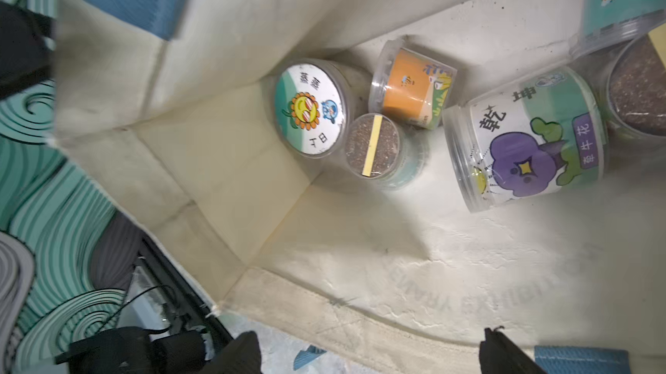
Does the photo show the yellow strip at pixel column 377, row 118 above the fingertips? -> yes
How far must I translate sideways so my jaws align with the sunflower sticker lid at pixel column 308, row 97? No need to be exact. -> 5 cm to the left
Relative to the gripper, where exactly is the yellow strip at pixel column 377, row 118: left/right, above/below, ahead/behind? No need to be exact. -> 1 cm to the right; 5 cm up; 17 cm forward
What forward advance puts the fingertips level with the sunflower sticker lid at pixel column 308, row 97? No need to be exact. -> 18 cm
